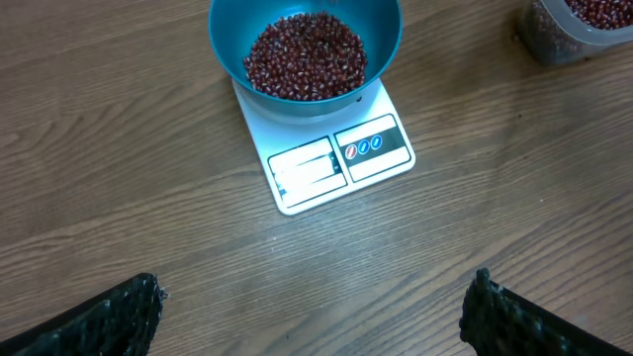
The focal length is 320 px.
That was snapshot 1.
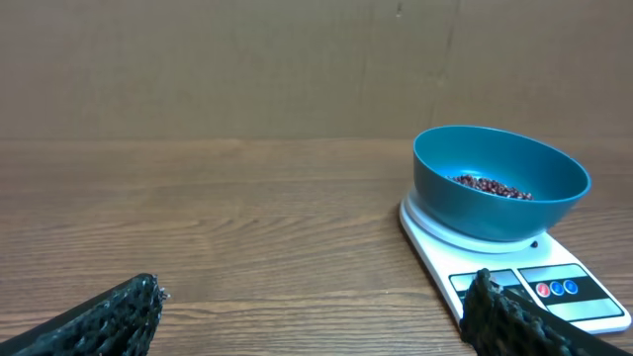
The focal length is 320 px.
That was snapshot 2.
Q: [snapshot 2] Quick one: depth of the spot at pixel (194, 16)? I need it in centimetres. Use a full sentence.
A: Seen from the camera, the spot at pixel (194, 16) lies at a depth of 50.0 cm.
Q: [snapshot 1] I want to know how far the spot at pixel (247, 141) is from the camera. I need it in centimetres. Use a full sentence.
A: Along the camera's viewing axis, the spot at pixel (247, 141) is 35.3 cm out.
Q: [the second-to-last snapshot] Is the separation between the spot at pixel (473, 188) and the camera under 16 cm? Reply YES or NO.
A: NO
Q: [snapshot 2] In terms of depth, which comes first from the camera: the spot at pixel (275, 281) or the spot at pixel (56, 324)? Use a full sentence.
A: Of the spot at pixel (275, 281) and the spot at pixel (56, 324), the camera is closer to the spot at pixel (56, 324).
